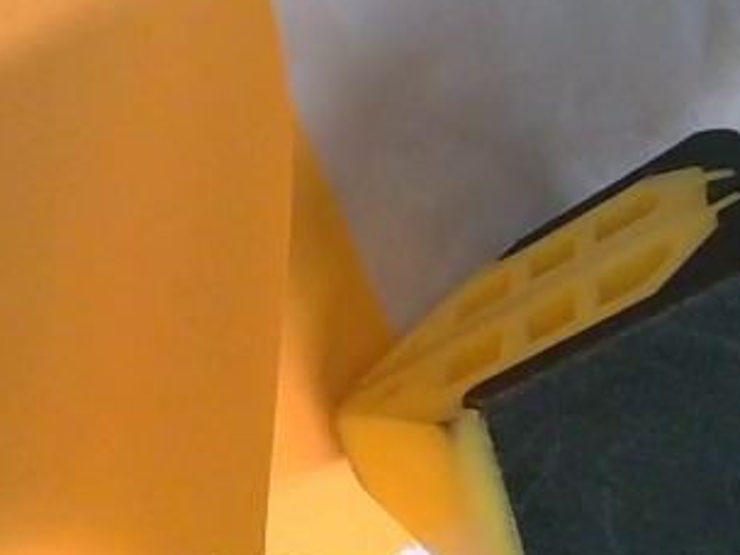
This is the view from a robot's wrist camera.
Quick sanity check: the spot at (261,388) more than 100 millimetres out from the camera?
yes
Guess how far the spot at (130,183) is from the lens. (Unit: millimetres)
Roughly 132 millimetres from the viewpoint.
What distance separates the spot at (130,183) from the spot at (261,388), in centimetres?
About 4 centimetres, straight-line.
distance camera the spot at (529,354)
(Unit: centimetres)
12 centimetres.
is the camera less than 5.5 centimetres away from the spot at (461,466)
no
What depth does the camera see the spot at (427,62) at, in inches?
6 inches from the camera.
